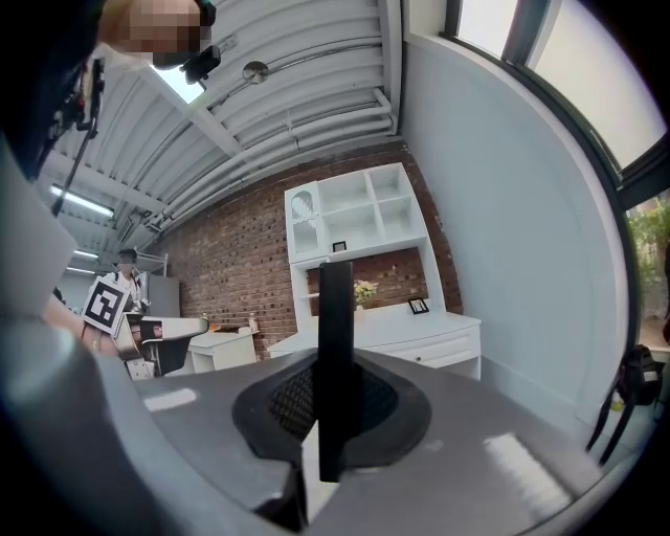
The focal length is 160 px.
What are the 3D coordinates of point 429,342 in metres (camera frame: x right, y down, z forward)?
(0.382, 0.309, 0.551)

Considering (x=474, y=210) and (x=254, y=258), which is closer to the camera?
(x=474, y=210)

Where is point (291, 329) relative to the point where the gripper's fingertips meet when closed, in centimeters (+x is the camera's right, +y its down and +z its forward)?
(-39.6, 51.4, 125.1)

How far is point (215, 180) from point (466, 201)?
101.01 inches

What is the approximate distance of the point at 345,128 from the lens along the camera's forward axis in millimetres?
1246

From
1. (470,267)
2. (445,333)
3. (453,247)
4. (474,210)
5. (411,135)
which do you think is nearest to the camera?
(445,333)

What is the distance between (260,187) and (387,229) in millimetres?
1576

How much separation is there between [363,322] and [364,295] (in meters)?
0.191

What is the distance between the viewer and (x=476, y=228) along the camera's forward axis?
2.617 ft

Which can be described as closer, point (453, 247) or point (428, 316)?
point (428, 316)

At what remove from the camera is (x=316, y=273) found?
1389mm

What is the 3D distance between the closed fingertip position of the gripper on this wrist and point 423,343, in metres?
0.633

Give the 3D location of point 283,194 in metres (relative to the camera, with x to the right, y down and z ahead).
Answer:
(-0.582, -0.809, 1.610)

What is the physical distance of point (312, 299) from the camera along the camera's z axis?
135.0 cm

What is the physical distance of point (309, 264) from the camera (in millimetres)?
1144

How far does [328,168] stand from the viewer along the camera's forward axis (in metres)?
1.549

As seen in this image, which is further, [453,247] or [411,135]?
[411,135]

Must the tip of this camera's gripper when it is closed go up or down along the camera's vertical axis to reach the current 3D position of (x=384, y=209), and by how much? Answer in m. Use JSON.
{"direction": "up", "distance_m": 0.500}

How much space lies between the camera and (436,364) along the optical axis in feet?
1.734

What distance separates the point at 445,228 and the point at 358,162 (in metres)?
1.092

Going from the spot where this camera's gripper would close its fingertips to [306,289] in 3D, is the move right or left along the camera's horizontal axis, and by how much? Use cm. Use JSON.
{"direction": "left", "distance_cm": 23.5}

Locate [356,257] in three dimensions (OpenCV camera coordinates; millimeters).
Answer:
(162, -79, 1224)

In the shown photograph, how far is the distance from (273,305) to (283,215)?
36.18 inches

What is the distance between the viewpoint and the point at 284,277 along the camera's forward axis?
57.08 inches

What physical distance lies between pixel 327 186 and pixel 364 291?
89.6cm

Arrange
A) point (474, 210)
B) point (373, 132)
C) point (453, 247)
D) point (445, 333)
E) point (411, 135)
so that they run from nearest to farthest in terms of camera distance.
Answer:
1. point (445, 333)
2. point (474, 210)
3. point (453, 247)
4. point (411, 135)
5. point (373, 132)

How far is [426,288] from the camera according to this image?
46.63 inches
